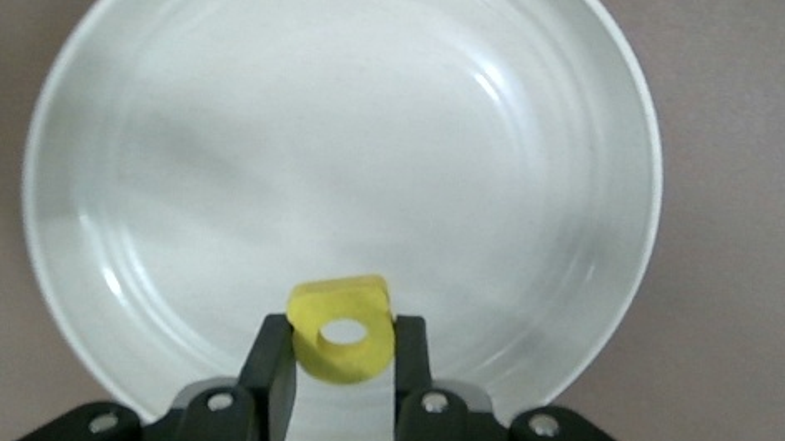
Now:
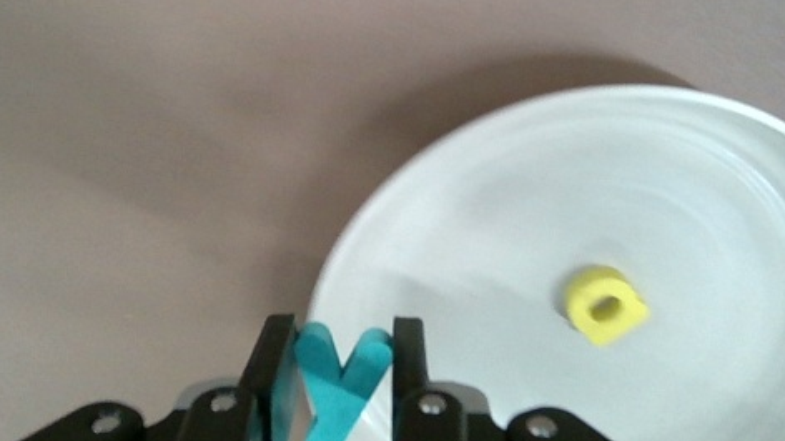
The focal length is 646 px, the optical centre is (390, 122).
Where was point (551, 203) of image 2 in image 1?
[316, 51]
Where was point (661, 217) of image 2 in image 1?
[434, 73]
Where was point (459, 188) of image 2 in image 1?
[212, 25]
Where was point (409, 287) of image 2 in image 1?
[163, 143]
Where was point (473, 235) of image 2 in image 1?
[232, 84]
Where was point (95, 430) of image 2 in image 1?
on the gripper
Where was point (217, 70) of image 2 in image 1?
out of view
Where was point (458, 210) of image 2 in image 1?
[212, 52]
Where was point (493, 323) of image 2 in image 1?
[260, 192]
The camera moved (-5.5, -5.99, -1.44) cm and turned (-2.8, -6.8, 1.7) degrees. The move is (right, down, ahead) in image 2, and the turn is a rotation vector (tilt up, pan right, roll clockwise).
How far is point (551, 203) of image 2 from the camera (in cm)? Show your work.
In image 1: (316, 51)
Lens distortion: small
Without the rotation = (316, 51) rotated by (2.8, 6.8, -1.7) degrees = (390, 21)
Shift in y = 21 − 203 = -182 px
Pixels from centre = 21 − 122 = -101 px
Depth = (focal length × move down − pixels from centre × move ahead) ÷ shift = (646 × (-5.99) − (-101) × (-1.44)) ÷ (-182) = (-3869.54 − 145.44) ÷ (-182) = -4014.98 ÷ (-182) = 22.1 cm
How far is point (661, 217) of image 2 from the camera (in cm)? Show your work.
In image 1: (434, 73)
Lens distortion: small
Without the rotation = (434, 73) rotated by (2.8, 6.8, -1.7) degrees = (510, 38)
Shift in y = 38 − 217 = -179 px
Pixels from centre = 38 − 122 = -84 px
Depth = (focal length × move down − pixels from centre × move ahead) ÷ shift = (646 × (-5.99) − (-84) × (-1.44)) ÷ (-179) = (-3869.54 − 120.96) ÷ (-179) = -3990.5 ÷ (-179) = 22.3 cm
